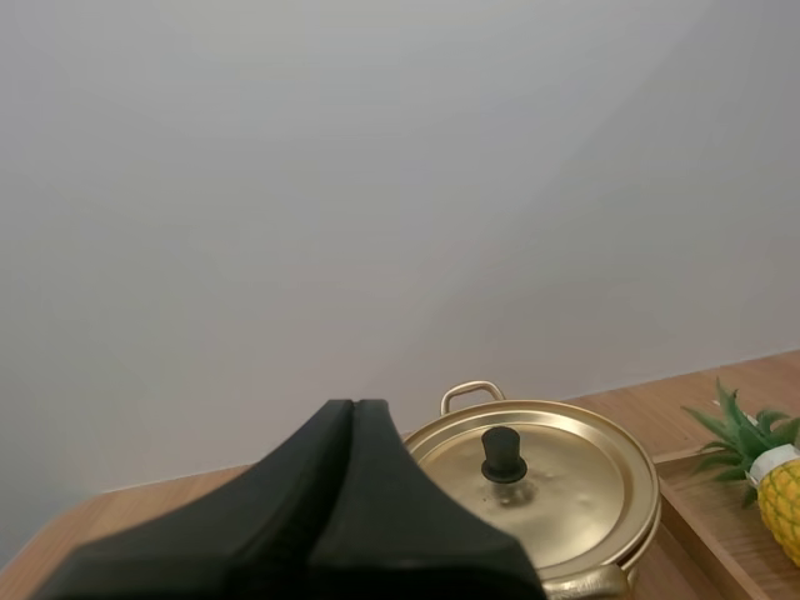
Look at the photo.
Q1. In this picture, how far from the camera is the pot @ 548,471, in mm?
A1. 298 mm.

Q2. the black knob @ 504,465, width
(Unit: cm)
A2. 2.1 cm.

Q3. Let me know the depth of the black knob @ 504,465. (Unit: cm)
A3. 29.3 cm.

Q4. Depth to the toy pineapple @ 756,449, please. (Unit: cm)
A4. 30.8 cm.

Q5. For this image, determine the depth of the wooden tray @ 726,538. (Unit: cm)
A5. 30.6 cm.

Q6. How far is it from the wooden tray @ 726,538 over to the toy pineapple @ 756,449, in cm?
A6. 6.0 cm.

